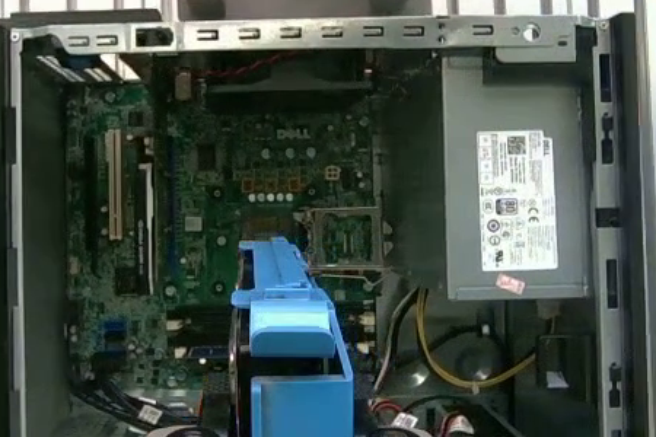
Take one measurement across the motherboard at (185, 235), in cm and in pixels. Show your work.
Actual span ≈ 24.8 cm
Edges: (69, 235), (388, 235)
Span in the image = 388 - 69 = 319 px
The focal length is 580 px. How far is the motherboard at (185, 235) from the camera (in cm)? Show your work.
Depth = focal length × actual span / span in the image = 580 × 24.8 / 319 = 45.1 cm
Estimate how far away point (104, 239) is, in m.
0.46
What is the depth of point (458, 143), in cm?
32.1
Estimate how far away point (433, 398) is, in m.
0.40
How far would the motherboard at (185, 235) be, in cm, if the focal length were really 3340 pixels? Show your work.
Depth = focal length × actual span / span in the image = 3340 × 24.8 / 319 = 259.7 cm
